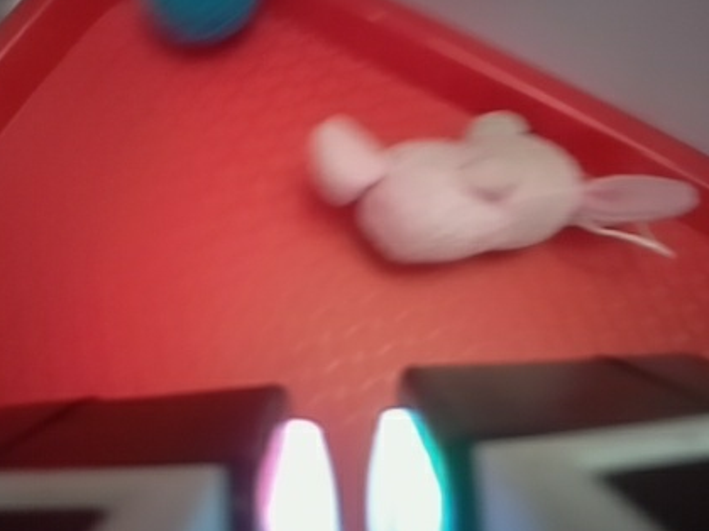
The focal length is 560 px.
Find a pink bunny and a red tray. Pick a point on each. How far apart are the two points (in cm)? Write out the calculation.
Pink bunny: pixel (498, 188), depth ≈ 16.2 cm
Red tray: pixel (97, 222), depth ≈ 17.8 cm
Difference in the image plane ≈ 12.5 cm
Depth difference = 17.8 − 16.2 = 1.6 cm
Total distance = √(difference in the image plane² + depth difference²) = √(12.5² + 1.6²) = 12.6 cm
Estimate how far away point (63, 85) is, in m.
0.192
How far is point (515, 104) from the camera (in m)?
0.192
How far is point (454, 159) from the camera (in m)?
0.164
